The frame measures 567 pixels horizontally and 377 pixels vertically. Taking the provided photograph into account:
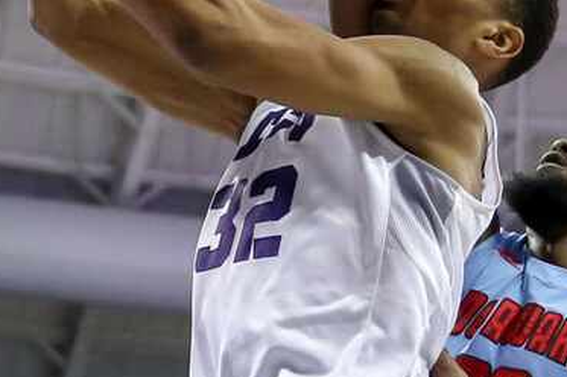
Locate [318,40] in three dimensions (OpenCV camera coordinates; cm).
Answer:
(7, -31, 809)

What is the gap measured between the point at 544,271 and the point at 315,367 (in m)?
3.76

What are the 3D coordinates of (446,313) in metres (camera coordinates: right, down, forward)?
(0.36, 0.28, 8.69)

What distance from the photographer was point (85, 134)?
43.8 metres

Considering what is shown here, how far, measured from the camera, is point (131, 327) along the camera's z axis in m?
47.3

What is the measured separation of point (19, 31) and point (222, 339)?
108ft

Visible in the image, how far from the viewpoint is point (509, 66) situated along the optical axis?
950 centimetres

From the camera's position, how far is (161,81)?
9.55m

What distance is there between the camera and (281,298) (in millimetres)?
8213

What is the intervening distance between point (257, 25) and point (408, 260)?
73 centimetres

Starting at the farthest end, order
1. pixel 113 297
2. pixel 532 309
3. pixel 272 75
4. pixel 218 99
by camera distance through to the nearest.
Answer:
1. pixel 113 297
2. pixel 532 309
3. pixel 218 99
4. pixel 272 75

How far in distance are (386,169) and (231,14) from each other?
2.37 feet

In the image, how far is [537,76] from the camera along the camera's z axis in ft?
139

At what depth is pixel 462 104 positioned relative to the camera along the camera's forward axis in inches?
341

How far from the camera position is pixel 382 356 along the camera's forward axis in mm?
8265

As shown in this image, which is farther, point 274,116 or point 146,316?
point 146,316

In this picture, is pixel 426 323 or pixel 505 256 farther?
pixel 505 256

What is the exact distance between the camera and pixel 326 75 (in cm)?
812

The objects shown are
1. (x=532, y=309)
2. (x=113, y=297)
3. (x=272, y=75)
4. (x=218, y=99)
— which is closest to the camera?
(x=272, y=75)

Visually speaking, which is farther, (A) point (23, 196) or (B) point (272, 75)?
(A) point (23, 196)

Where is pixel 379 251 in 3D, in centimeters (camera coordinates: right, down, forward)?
(21, 14, 840)

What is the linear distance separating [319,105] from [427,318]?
605mm

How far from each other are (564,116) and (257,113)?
33854mm
